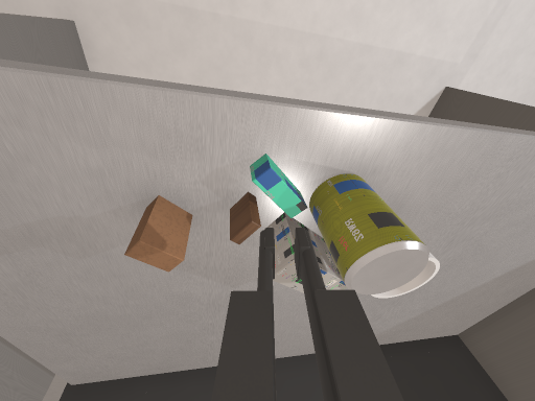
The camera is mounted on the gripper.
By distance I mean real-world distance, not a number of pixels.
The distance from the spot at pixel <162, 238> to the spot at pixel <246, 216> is 0.080 m.
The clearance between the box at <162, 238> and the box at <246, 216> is 0.043 m.
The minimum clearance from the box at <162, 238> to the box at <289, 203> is 0.091 m.
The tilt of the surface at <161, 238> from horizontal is 90 degrees.
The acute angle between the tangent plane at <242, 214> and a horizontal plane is 90 degrees.
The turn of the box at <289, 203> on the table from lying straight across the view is 52 degrees.
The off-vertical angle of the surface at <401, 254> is 88 degrees.
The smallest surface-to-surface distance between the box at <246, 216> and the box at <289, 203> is 0.021 m.
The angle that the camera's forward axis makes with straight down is 39 degrees.
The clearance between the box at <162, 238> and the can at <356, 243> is 0.140 m.
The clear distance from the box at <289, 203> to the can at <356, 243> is 0.013 m.
